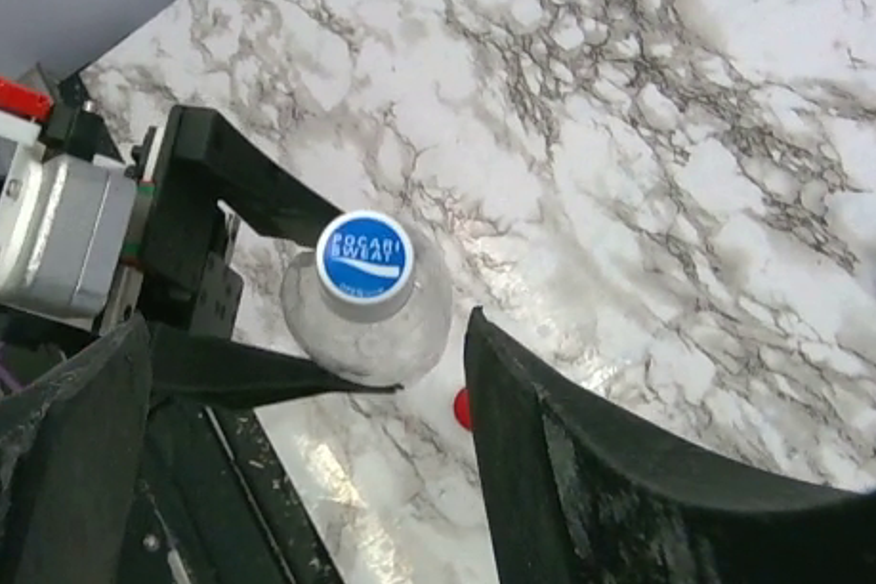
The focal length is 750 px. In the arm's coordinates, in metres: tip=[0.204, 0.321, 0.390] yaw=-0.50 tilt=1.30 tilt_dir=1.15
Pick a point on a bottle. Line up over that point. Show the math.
Bottle: at (363, 298)
Spot straight below the gripper: (506, 498)
Gap right in the image ≈ -0.005 m
Gap up in the image ≈ 0.029 m
Image right, in the arm's axes = (cos(yaw), sin(yaw)) = (cos(-0.50), sin(-0.50)) = (0.878, -0.479)
Image up, in the arm's axes = (-sin(yaw), cos(yaw)) = (0.479, 0.878)
Move = gap right × image right + gap up × image up = -0.005 × (0.878, -0.479) + 0.029 × (0.479, 0.878) = (0.010, 0.028) m
New position = tip + move = (0.204, 0.321) + (0.010, 0.028) = (0.214, 0.349) m
Distance to move = √(0.010² + 0.028²) = 0.030 m
Lined up before the move (within 0.02 m)? 0.030 ≥ 0.02, so no
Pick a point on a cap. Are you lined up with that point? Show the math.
Cap: at (363, 250)
Spot straight below the gripper: (506, 498)
Gap right in the image ≈ -0.003 m
Gap up in the image ≈ 0.043 m
Image right, in the arm's axes = (cos(yaw), sin(yaw)) = (cos(-0.50), sin(-0.50)) = (0.878, -0.479)
Image up, in the arm's axes = (-sin(yaw), cos(yaw)) = (0.479, 0.878)
Move = gap right × image right + gap up × image up = -0.003 × (0.878, -0.479) + 0.043 × (0.479, 0.878) = (0.018, 0.039) m
New position = tip + move = (0.204, 0.321) + (0.018, 0.039) = (0.222, 0.360) m
Distance to move = √(0.018² + 0.039²) = 0.043 m
Lined up (within 0.02 m)? 0.043 ≥ 0.02, so no
